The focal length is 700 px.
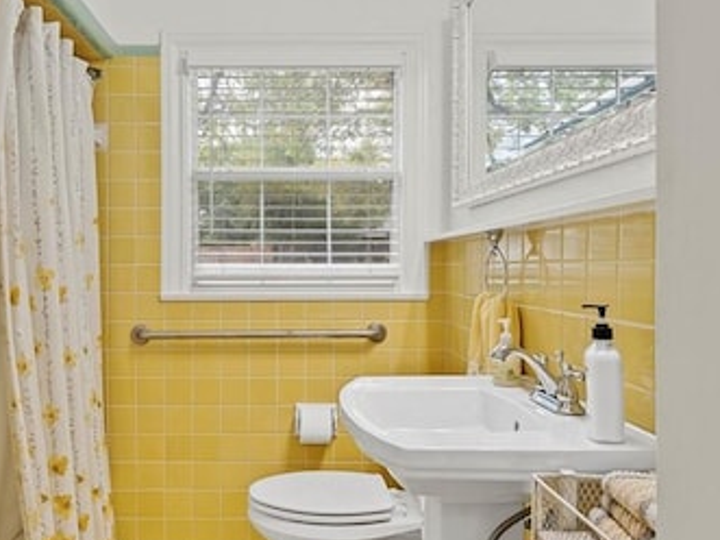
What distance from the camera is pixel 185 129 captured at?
251cm

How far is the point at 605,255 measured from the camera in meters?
1.44

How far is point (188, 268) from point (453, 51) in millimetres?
1203

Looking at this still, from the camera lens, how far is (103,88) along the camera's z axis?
247cm

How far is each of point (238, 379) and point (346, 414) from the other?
1147 millimetres

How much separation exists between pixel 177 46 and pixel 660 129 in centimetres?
224

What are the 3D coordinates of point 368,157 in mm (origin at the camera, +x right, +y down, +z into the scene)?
(23, -411, 2593)

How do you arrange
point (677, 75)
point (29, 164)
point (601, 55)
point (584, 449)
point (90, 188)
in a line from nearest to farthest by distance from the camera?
point (677, 75)
point (584, 449)
point (601, 55)
point (29, 164)
point (90, 188)

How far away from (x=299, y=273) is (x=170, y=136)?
68 centimetres

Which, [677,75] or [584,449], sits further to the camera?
[584,449]

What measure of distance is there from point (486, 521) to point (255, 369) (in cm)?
134

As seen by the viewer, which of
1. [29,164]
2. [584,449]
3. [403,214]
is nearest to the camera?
[584,449]

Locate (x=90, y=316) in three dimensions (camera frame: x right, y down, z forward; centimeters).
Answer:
(-86, 15, 214)

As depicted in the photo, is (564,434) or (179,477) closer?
(564,434)

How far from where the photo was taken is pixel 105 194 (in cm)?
247

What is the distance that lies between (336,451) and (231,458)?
1.25ft

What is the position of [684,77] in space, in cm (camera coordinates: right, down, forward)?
(22, -13, 51)

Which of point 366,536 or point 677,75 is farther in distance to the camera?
point 366,536

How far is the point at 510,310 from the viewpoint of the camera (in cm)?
193

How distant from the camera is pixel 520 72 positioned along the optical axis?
1.85 meters

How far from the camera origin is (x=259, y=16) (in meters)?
2.50

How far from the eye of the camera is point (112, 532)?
218 cm

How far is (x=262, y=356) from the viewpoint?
254cm
